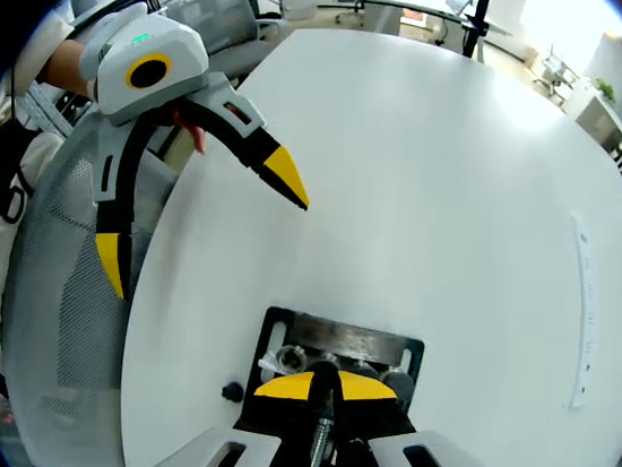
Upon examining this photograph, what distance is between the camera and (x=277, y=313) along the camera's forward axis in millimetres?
190

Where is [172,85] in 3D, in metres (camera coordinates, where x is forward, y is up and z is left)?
(0.113, 0.097, 0.088)

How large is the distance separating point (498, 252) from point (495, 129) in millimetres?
229

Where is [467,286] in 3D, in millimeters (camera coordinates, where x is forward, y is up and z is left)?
(189, -47, -149)

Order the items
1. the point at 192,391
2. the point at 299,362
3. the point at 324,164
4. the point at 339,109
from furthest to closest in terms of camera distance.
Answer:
1. the point at 339,109
2. the point at 324,164
3. the point at 192,391
4. the point at 299,362

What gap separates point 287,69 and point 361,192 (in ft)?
0.970

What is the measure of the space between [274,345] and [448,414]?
0.567 feet

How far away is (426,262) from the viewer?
202mm

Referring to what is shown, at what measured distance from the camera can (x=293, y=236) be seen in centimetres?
22.3

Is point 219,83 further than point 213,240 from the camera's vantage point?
No

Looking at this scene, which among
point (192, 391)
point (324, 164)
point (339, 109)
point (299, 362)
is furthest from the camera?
point (339, 109)

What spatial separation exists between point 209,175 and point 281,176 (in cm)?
14.4

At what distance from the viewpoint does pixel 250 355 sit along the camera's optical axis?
0.598 feet

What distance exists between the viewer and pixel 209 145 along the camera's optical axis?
0.288m

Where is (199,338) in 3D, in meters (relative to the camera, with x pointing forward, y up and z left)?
(0.191, -0.095, 0.105)

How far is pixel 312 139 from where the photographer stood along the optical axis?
0.272 meters

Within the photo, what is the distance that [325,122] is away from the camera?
0.284m

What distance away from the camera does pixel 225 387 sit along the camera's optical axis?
164mm

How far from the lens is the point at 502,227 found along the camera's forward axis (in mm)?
210

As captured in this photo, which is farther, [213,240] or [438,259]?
[213,240]

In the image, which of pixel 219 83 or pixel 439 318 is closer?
pixel 219 83

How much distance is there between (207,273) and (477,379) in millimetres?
280

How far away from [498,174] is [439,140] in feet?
0.302
